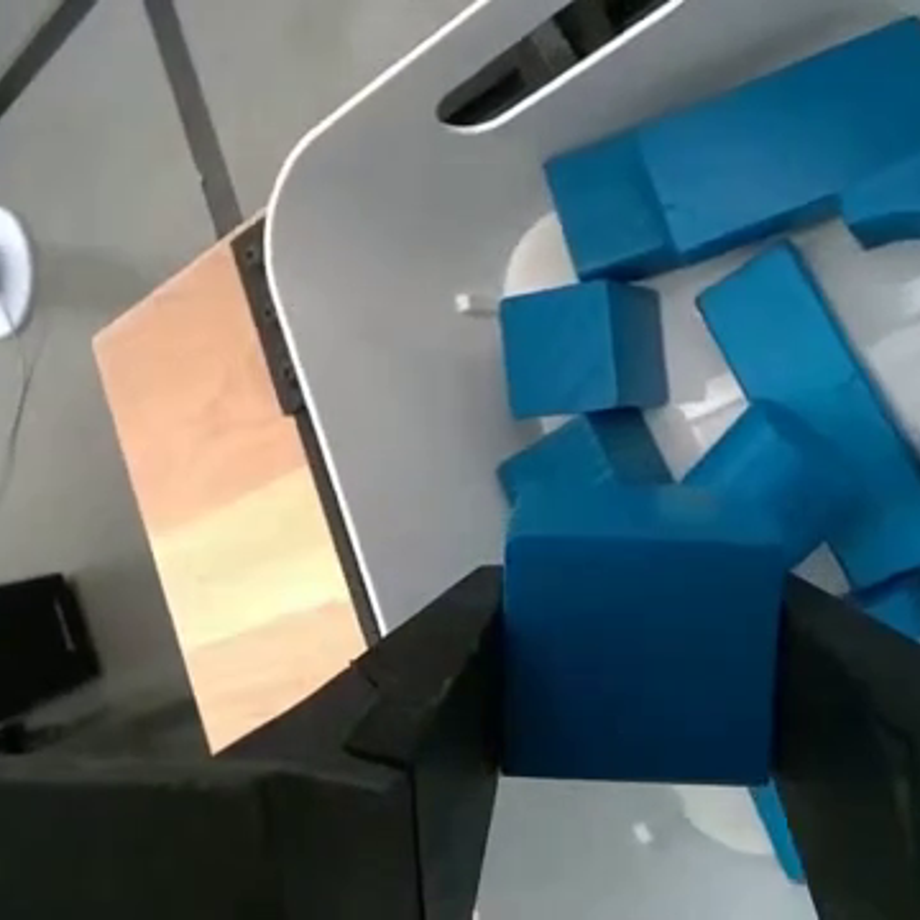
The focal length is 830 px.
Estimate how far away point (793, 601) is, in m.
0.092
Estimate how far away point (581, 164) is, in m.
0.188
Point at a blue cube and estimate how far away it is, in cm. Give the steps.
Position in the image: (637, 627)
Opposite edges: (504, 626), (775, 638)
Apparent size = √((775 − 504)² + (638 − 626)²) = 271 px
Real size ≈ 2.9 cm
Distance from the camera = focal length × real size ÷ apparent size = 830 × 2.9 ÷ 271 = 8.9 cm
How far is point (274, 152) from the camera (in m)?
1.405
